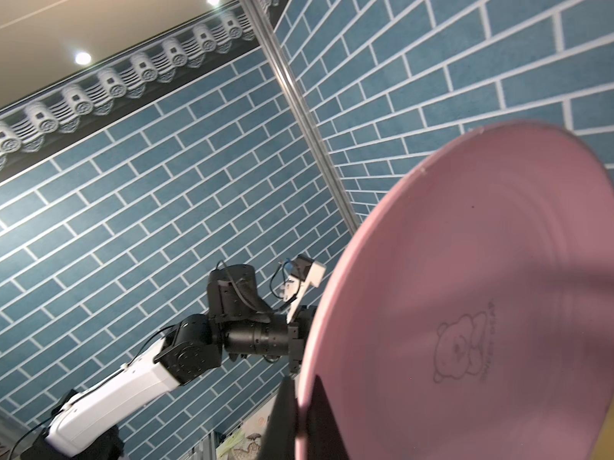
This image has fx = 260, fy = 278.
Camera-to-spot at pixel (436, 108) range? 43.6 centimetres.
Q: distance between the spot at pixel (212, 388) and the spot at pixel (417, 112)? 86.5 centimetres.
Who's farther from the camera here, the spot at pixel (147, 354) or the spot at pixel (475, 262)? The spot at pixel (147, 354).
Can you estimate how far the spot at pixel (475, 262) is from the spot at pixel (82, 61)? 83.6 centimetres.
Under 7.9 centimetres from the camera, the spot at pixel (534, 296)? No.
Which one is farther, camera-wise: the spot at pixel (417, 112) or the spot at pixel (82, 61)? The spot at pixel (82, 61).
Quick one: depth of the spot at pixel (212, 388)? 77.1 centimetres.
